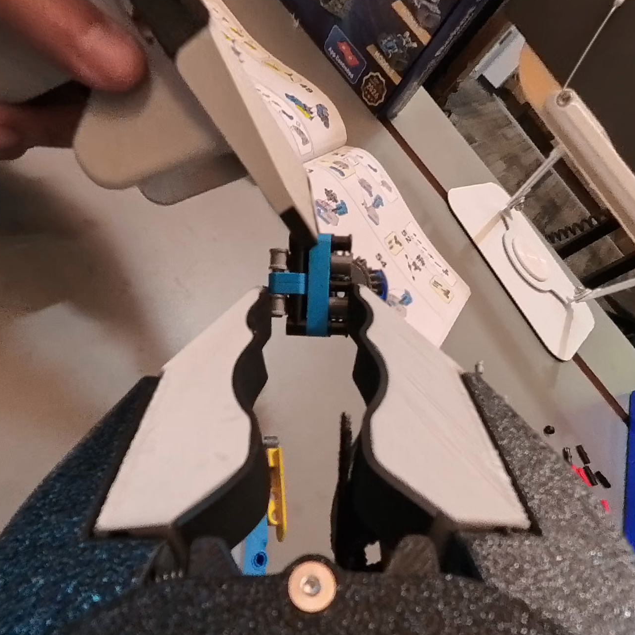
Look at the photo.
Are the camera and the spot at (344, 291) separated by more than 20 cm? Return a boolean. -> false
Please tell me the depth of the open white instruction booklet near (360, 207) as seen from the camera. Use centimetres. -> Close to 33 cm.
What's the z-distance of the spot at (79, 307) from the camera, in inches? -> 7 in.
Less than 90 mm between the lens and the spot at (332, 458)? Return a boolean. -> false
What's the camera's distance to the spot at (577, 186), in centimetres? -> It's about 333 cm away.
